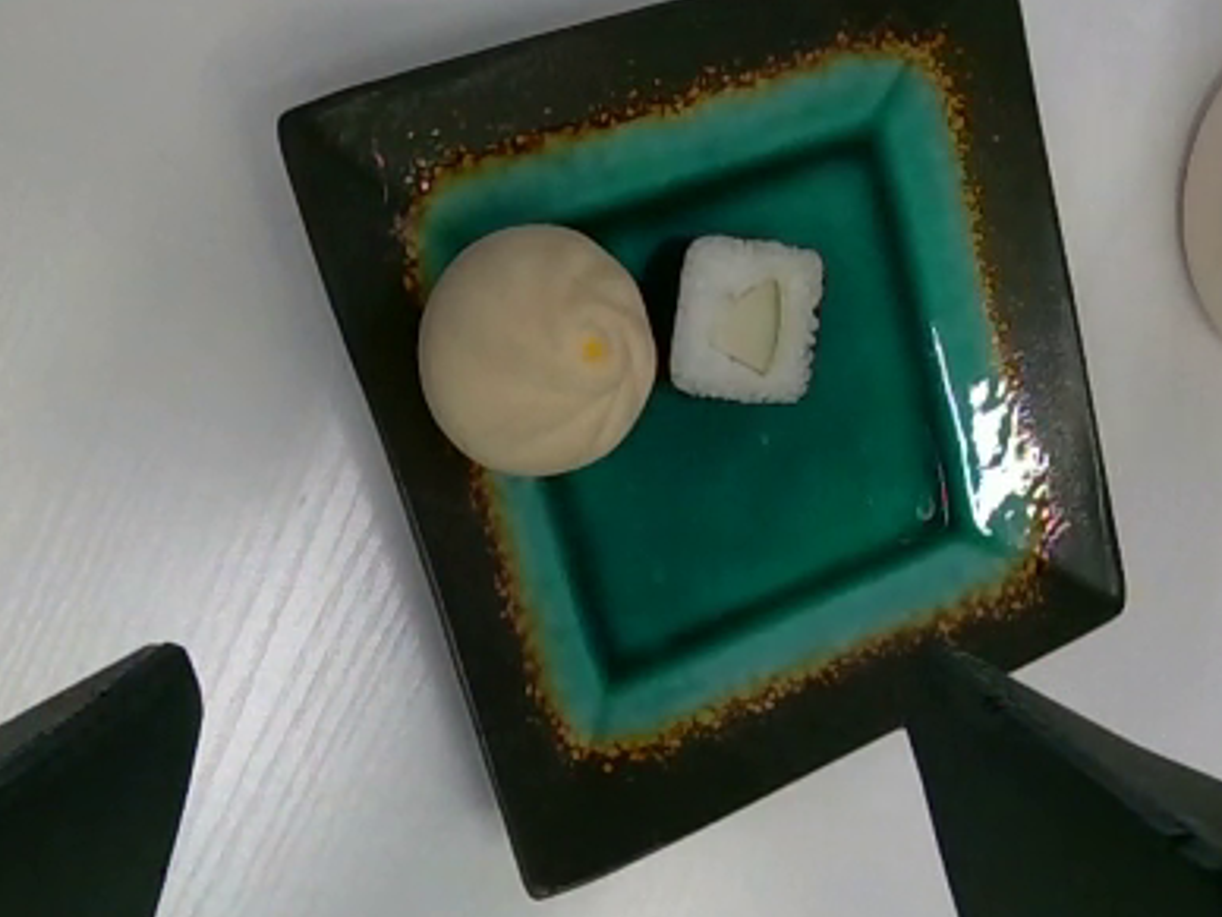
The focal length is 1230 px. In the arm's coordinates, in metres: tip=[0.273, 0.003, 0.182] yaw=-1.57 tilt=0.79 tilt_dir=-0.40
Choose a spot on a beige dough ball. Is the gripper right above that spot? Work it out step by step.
Beige dough ball: at (540, 335)
Where the gripper would land: (314, 494)
Error right in the image ≈ 0.042 m
Error up in the image ≈ 0.040 m
Image right, in the arm's axes = (cos(yaw), sin(yaw)) = (cos(-1.57), sin(-1.57)) = (0.001, -1.000)
Image up, in the arm's axes = (-sin(yaw), cos(yaw)) = (1.000, 0.001)
Move = error right × image right + error up × image up = 0.042 × (0.001, -1.000) + 0.040 × (1.000, 0.001) = (0.040, -0.042) m
Target = tip + move = (0.273, 0.003) + (0.040, -0.042) = (0.313, -0.039) m
Distance to move = √(0.040² + (-0.042)²) = 0.058 m
Lined up (within 0.02 m)? 0.058 ≥ 0.02, so no
